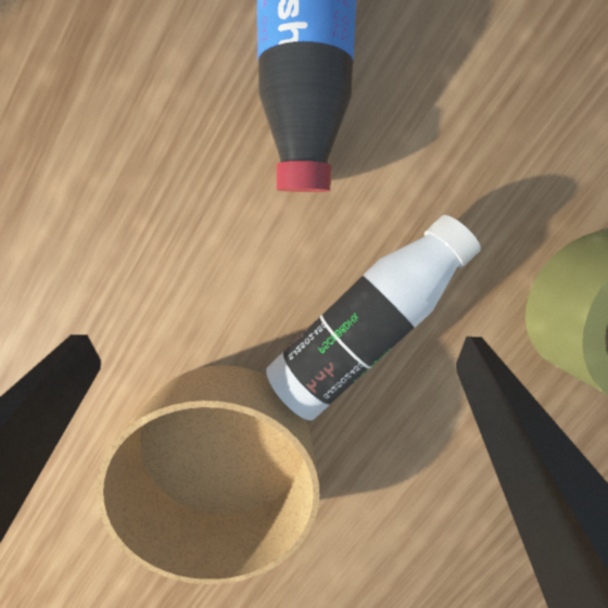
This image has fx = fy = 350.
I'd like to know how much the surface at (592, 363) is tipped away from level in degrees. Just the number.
1
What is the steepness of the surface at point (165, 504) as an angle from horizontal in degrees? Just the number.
85
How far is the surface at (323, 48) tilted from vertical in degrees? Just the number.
74
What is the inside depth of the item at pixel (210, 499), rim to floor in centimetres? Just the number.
4.8
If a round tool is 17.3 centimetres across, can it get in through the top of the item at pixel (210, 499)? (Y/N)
N
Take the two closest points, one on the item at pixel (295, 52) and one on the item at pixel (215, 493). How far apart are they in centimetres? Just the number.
11.7
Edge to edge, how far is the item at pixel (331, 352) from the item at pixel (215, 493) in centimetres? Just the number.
0.7
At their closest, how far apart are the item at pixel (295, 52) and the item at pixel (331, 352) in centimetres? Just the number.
5.0
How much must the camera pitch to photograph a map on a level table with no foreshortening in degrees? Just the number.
15
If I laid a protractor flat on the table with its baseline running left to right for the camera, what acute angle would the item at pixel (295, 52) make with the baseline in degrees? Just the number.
89
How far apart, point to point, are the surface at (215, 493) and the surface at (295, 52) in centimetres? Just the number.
28.3
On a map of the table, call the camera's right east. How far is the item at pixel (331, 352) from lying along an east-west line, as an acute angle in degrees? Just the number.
45
